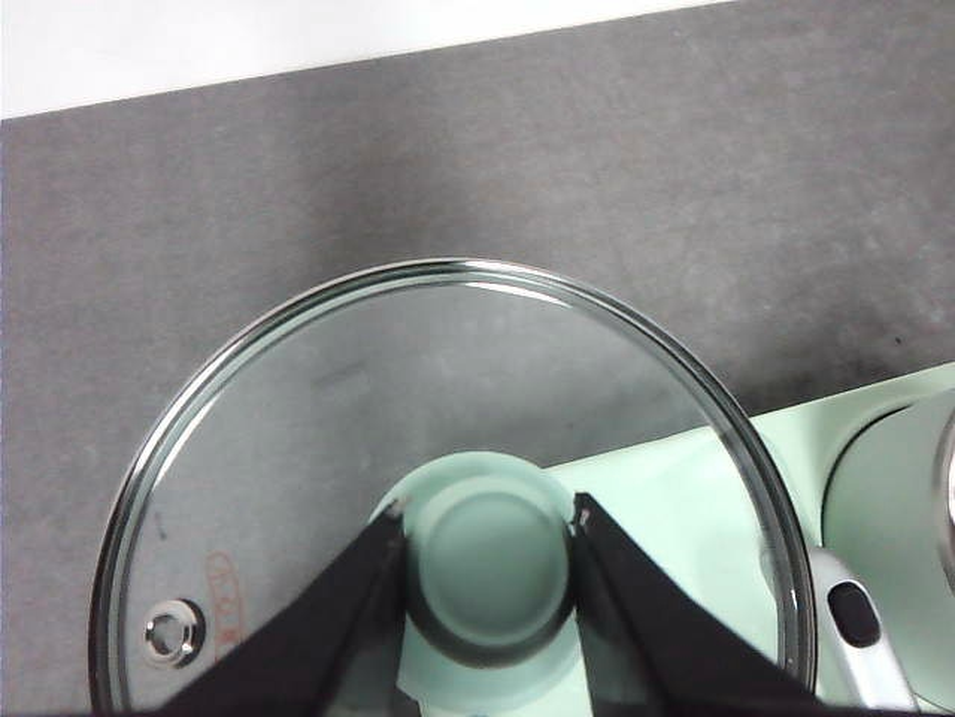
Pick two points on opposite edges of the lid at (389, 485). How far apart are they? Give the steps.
Actual size: about 15.1 cm
Edge pixels: (124, 484), (782, 488)
Size in the image = sqrt((782 - 124)^2 + (488 - 484)^2) = 658 px
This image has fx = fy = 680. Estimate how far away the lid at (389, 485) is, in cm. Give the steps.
Distance from the camera = focal length * actual size / size in the image = 680 * 15.1 / 658 = 15.6 cm
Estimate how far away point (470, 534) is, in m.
0.110
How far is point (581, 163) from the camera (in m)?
0.464
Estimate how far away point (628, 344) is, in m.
0.179
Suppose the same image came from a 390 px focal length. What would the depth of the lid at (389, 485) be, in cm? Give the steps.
Distance from the camera = focal length * actual size / size in the image = 390 * 15.1 / 658 = 8.9 cm
